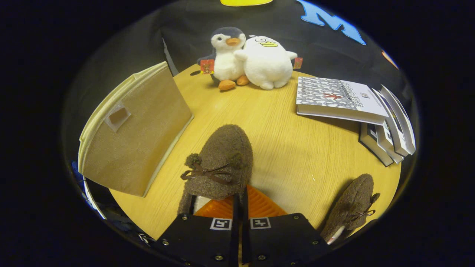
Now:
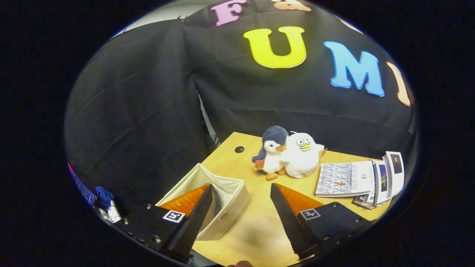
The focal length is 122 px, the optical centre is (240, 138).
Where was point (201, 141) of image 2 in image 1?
hidden
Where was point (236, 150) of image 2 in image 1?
[192, 73]
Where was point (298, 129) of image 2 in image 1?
hidden
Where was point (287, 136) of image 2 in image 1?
[242, 34]
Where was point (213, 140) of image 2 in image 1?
hidden
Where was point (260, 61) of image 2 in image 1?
out of view
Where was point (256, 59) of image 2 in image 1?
out of view
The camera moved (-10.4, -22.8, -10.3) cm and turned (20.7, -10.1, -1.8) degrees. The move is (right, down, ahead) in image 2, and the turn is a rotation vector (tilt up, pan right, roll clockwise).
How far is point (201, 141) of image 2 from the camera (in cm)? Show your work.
Match in image 1: hidden, so can't triangulate
Estimated depth ≈ 109.7 cm
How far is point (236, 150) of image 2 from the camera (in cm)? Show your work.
Match in image 1: (192, 73)
Lens distortion: too large to triangulate
Estimated depth ≈ 68.5 cm
